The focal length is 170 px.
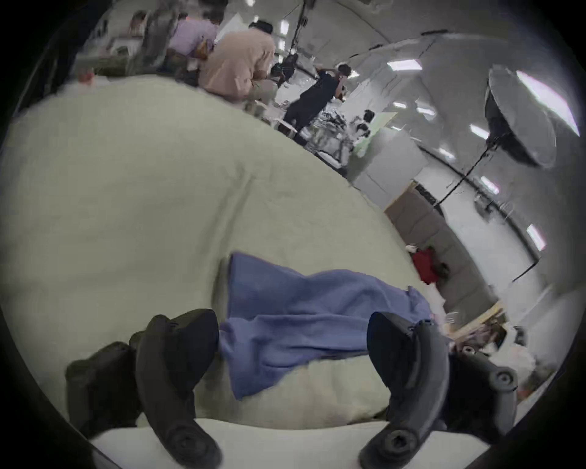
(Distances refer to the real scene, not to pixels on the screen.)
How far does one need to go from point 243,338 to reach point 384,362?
0.318 ft

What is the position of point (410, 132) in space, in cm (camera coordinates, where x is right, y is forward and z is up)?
(481.7, 531.0, 424.1)

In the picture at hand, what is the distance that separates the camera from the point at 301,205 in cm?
34.5

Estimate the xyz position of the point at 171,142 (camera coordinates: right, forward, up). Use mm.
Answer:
(-202, 215, 153)

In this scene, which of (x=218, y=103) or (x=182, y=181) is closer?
(x=182, y=181)

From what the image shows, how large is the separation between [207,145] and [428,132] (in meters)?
8.726

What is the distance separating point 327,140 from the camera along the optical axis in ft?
11.365

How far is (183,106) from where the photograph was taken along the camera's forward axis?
0.348 m

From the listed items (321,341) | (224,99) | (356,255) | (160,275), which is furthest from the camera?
(224,99)

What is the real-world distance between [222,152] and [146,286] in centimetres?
28.2

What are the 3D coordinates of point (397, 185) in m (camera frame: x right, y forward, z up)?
(2.191, 3.154, 1.035)

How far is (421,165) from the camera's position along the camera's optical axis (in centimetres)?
280.0

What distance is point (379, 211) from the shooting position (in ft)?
3.818

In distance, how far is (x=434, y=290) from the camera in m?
0.756

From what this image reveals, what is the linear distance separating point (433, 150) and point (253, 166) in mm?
8860

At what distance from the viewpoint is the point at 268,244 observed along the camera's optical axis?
0.208 metres

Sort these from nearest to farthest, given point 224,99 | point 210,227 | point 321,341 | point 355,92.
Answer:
point 321,341 → point 210,227 → point 224,99 → point 355,92

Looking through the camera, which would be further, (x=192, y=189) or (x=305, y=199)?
(x=305, y=199)

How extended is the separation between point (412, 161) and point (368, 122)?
1.212 m

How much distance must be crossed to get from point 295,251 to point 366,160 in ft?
11.621

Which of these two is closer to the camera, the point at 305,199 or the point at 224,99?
the point at 305,199

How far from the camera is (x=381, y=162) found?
2.909 m

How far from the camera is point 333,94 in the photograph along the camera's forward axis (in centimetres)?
171.5
